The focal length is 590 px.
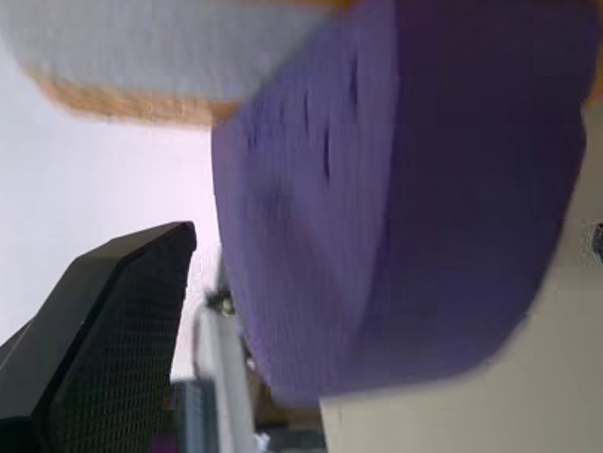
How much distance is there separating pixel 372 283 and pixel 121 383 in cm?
3.3

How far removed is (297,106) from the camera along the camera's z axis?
0.085m

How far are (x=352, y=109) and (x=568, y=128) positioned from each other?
2.6cm

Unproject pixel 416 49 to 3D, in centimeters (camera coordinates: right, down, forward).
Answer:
(1.2, -1.8, 5.8)

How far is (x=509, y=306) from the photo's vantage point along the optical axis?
0.080m

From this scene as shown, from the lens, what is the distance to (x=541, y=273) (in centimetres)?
8.0

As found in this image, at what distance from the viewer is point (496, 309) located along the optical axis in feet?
0.259

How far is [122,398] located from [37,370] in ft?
0.044

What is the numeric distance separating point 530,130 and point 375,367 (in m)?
0.036

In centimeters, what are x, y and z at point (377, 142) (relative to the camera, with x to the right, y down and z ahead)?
(0.8, -0.9, 6.3)

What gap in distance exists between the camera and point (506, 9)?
0.195 ft

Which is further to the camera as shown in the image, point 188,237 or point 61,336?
point 188,237

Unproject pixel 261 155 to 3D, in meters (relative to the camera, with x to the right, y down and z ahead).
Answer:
(-0.007, -0.013, 0.104)

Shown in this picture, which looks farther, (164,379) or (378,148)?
(164,379)

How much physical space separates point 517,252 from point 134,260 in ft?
0.165

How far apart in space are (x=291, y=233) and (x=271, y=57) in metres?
0.028

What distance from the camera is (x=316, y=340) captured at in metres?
0.087

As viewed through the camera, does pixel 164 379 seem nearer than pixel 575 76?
No

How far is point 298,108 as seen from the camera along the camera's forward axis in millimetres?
85

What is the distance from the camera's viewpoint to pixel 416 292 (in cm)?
7.1

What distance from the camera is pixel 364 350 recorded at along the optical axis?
0.075 m
